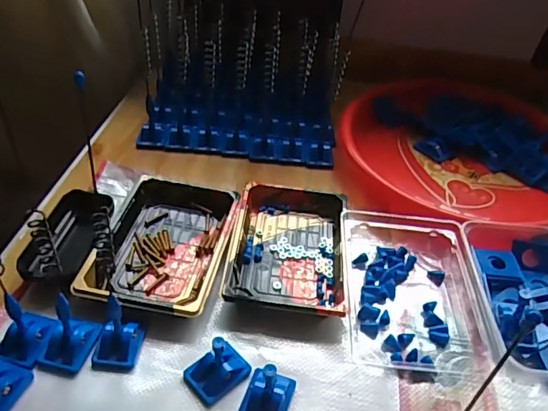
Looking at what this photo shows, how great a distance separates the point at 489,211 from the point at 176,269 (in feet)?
1.173

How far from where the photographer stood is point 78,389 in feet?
1.215

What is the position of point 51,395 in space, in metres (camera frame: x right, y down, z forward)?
(-0.164, 0.140, 0.367)

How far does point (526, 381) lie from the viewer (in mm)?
406

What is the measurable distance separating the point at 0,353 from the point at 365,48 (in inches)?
24.46

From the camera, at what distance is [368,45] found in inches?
29.62

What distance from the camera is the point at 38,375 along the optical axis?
1.239 feet

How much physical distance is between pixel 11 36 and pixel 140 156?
326mm

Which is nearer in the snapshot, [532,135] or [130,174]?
[130,174]

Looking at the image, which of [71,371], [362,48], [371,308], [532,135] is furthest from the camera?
[362,48]

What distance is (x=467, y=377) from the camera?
1.303 feet

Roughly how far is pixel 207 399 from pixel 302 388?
0.241 ft

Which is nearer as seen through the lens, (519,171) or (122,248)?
(122,248)

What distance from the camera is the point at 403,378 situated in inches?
15.83

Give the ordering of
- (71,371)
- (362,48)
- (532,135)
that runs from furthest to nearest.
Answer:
1. (362,48)
2. (532,135)
3. (71,371)

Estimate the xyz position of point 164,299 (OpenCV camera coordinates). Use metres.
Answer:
(-0.097, 0.083, 0.441)

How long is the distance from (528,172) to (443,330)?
0.284 metres

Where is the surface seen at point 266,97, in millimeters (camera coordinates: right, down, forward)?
(-10, -144, 665)

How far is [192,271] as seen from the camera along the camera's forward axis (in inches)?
18.39

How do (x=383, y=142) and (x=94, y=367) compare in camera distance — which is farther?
(x=383, y=142)

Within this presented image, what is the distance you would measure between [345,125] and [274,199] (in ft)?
0.490

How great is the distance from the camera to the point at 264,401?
362 mm

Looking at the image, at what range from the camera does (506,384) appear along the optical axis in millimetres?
400
